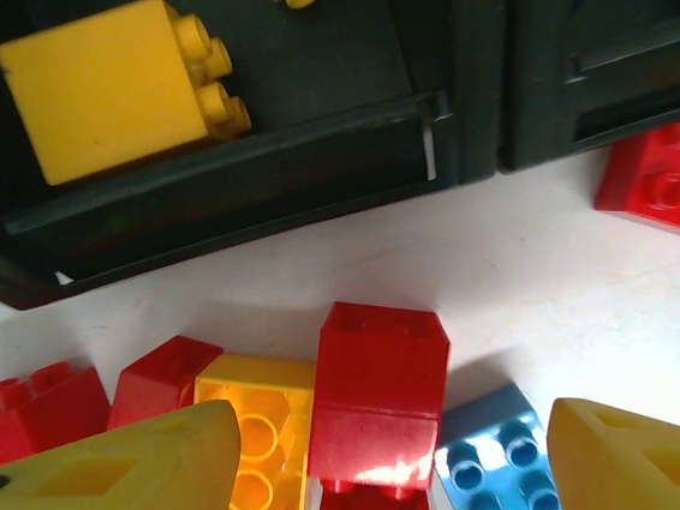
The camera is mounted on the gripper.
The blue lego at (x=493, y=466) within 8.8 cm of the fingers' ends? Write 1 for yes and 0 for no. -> 1
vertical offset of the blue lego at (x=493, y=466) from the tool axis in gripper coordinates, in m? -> 0.038 m down
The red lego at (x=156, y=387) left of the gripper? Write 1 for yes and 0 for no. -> 1
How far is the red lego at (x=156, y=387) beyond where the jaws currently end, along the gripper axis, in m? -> About 0.019 m
